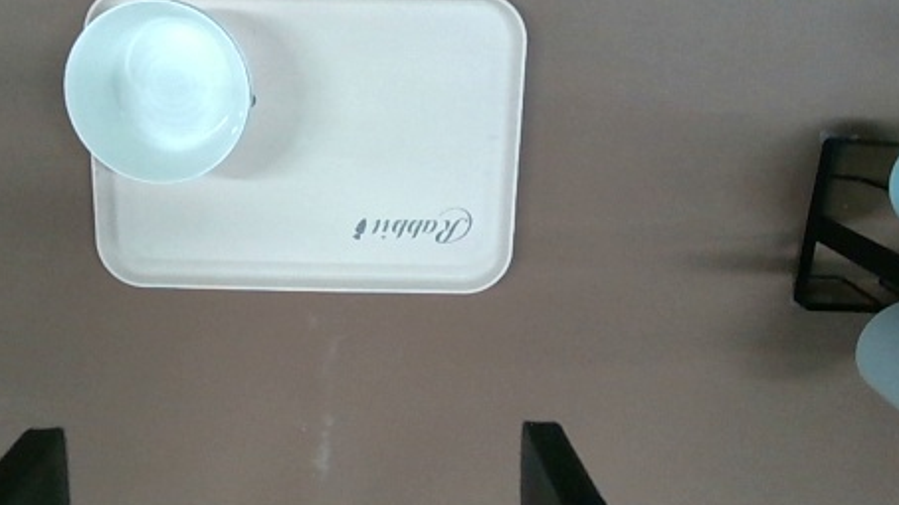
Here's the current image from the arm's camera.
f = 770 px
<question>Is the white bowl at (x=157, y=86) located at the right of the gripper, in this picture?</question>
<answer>No.</answer>
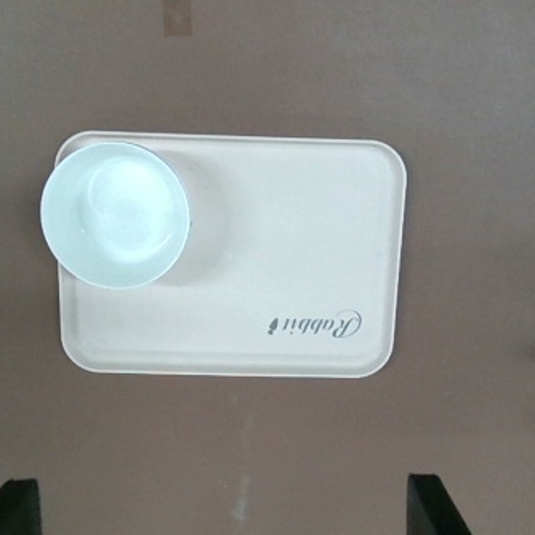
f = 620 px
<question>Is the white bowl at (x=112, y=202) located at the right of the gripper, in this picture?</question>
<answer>No.</answer>
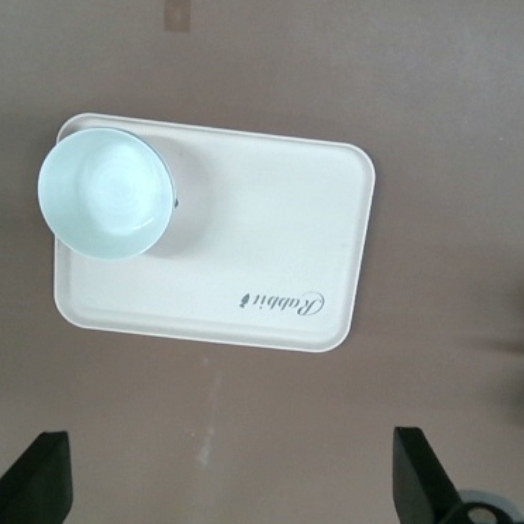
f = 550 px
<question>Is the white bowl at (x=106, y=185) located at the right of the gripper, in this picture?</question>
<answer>No.</answer>
